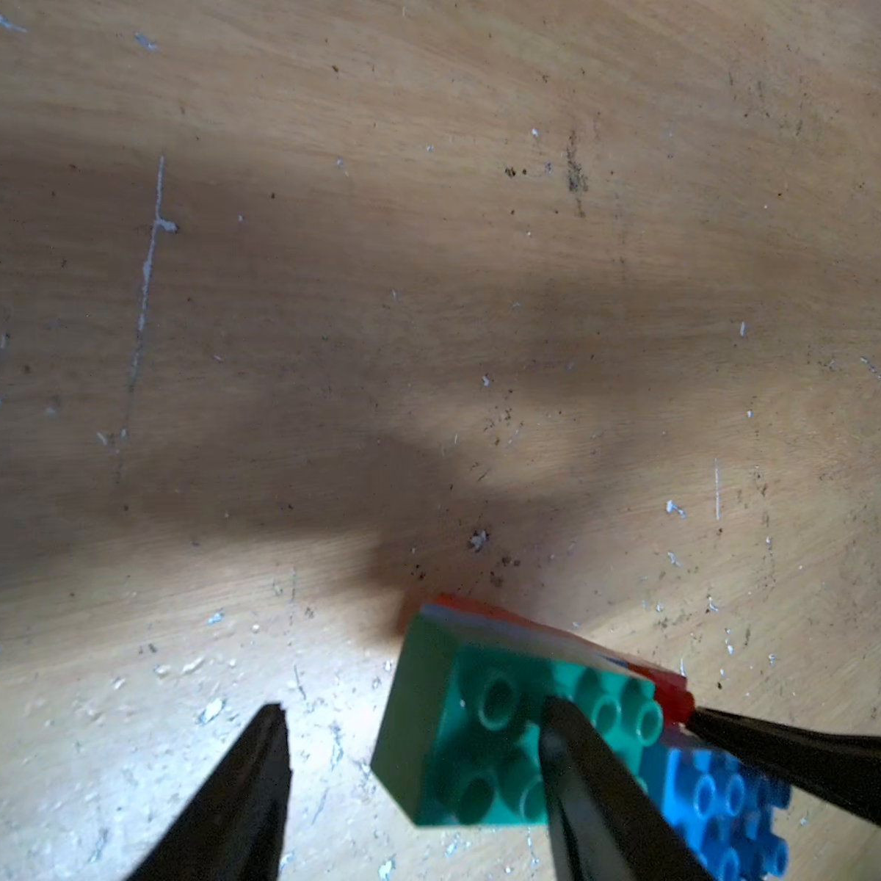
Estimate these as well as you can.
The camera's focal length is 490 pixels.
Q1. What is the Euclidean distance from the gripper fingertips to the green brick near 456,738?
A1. 1.0 centimetres

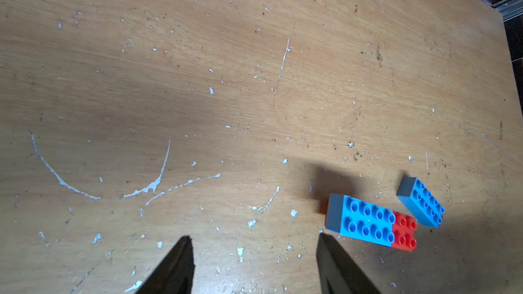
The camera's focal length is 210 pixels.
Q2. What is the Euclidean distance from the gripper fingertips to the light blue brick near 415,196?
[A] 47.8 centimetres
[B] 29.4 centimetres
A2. [B] 29.4 centimetres

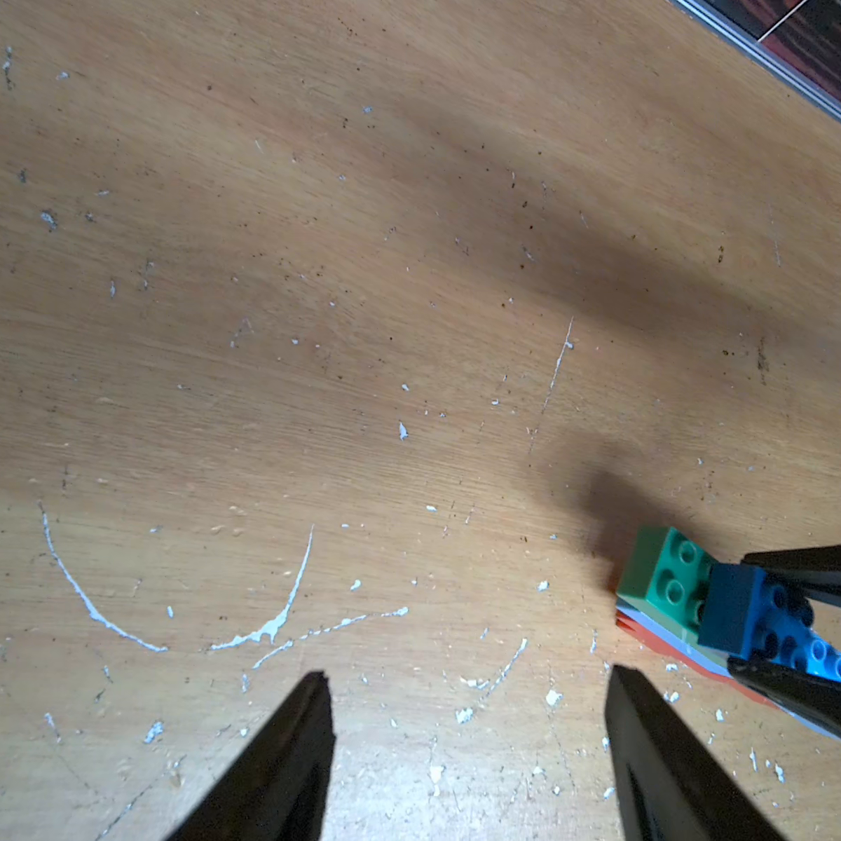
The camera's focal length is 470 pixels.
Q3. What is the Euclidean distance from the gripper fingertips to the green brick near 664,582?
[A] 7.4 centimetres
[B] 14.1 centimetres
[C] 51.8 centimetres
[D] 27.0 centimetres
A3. [B] 14.1 centimetres

